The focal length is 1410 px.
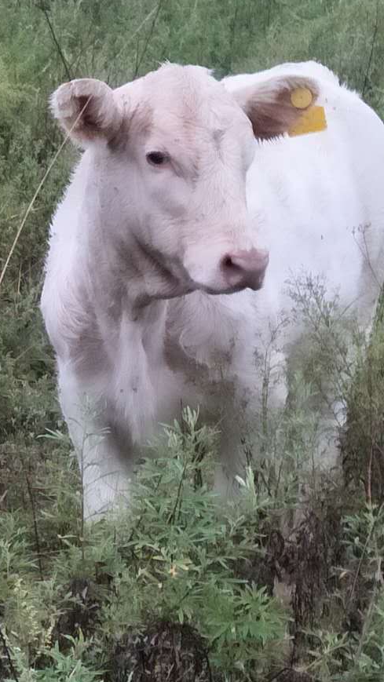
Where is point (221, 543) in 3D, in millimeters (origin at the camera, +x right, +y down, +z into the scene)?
(69, 479, 3308)

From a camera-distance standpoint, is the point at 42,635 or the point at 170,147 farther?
the point at 170,147

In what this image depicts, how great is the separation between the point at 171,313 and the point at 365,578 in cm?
138

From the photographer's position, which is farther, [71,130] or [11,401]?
[11,401]

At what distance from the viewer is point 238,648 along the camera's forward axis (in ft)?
10.0

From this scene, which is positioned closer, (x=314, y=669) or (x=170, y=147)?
(x=314, y=669)

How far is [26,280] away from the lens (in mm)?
6212

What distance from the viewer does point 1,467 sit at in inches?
175

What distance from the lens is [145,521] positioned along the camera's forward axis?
3.35 m

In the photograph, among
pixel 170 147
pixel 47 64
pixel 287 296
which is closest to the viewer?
pixel 170 147

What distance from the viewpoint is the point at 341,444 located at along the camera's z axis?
437 centimetres

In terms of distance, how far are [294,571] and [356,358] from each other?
1123 mm

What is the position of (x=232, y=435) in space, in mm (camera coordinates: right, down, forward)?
(128, 296, 4417)

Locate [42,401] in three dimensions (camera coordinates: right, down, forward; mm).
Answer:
(-549, 221, 5123)

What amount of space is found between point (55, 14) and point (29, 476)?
5.47 m

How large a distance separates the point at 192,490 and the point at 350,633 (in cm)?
52

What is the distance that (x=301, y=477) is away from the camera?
3.95m

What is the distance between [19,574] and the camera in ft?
12.0

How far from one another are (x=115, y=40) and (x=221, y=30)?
35.1 inches

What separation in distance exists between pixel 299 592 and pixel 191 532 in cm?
37

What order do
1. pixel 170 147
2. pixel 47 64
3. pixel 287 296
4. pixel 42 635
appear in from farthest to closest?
1. pixel 47 64
2. pixel 287 296
3. pixel 170 147
4. pixel 42 635

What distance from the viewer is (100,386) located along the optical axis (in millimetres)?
4549

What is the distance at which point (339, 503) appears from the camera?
13.0 feet
